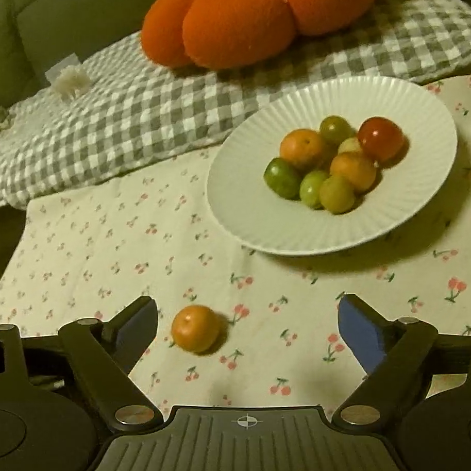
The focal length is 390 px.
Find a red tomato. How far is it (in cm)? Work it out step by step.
Pixel: (381, 138)
Edge pixels: (363, 122), (396, 155)
Apparent size = sqrt((396 - 363)**2 + (155 - 122)**2) = 47 px
Real size ~ 3.7 cm
Depth = focal length * real size / apparent size = 390 * 3.7 / 47 = 30.7 cm
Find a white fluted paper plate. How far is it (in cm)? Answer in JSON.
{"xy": [272, 224], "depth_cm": 29.2}
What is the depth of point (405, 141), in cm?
30.1
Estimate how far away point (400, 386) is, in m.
0.07
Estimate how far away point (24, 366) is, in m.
0.07
